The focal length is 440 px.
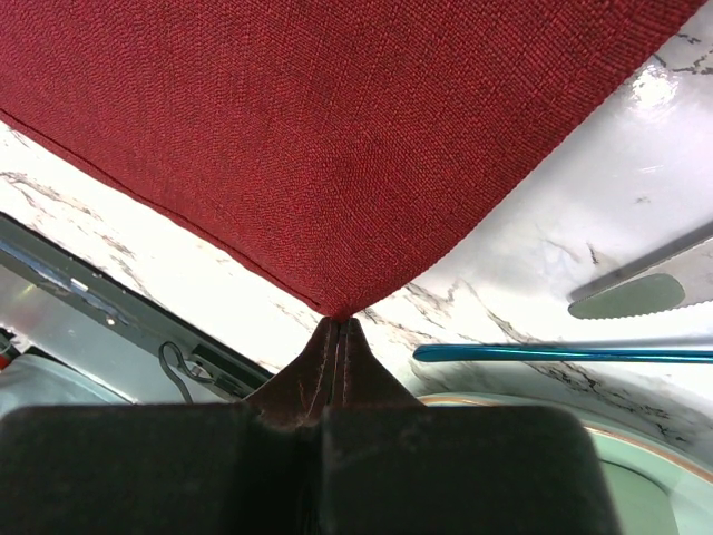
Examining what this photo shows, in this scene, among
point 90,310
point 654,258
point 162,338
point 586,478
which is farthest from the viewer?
point 90,310

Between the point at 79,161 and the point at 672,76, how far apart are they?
22.8 cm

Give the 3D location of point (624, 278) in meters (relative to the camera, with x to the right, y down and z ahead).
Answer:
(0.078, 0.002, 0.128)

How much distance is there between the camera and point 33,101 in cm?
17.7

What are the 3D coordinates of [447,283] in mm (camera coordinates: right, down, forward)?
(33, 5, 165)

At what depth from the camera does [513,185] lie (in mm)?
114

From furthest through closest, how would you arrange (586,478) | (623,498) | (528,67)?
(623,498)
(528,67)
(586,478)

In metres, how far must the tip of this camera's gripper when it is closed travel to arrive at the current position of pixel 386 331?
0.067

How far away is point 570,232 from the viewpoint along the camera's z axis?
0.124 metres

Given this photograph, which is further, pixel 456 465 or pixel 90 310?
pixel 90 310

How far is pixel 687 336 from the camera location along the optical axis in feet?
0.441

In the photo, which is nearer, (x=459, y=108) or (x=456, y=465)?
(x=456, y=465)

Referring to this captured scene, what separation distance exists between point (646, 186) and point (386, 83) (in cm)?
6.8

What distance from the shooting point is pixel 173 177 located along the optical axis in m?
0.180

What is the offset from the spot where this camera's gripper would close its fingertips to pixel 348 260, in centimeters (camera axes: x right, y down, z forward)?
(0.2, -2.3, 1.4)

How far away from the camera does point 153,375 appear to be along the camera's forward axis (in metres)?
0.522

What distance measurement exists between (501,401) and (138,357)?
433 millimetres

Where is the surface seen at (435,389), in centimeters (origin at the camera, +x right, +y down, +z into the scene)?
(4.1, 6.5, 23.9)

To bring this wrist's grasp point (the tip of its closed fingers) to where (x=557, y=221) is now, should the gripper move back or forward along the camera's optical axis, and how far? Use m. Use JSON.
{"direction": "back", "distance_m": 0.026}

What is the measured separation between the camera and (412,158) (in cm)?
11.9

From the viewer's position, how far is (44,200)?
26.7 cm

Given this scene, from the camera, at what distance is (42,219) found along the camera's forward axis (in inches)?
11.53

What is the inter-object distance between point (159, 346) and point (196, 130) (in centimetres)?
30.6

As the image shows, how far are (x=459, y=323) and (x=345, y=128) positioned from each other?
0.098 meters

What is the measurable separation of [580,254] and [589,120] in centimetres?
4.4

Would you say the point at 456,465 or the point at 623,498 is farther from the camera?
the point at 623,498

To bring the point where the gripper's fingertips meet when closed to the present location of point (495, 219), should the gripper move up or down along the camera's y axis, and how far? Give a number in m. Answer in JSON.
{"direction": "up", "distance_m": 0.035}
